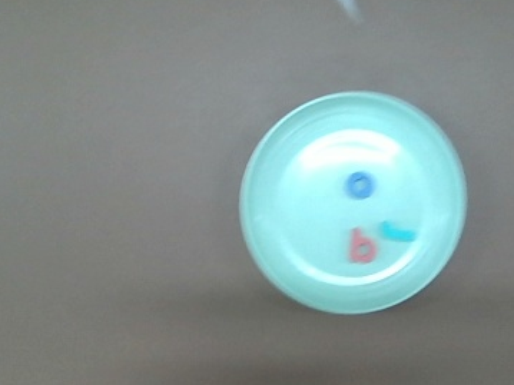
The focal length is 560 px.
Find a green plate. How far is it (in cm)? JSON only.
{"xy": [352, 189], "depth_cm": 51.0}
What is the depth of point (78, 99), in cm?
52.6
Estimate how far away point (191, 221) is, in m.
0.535
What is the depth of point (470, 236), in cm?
51.7
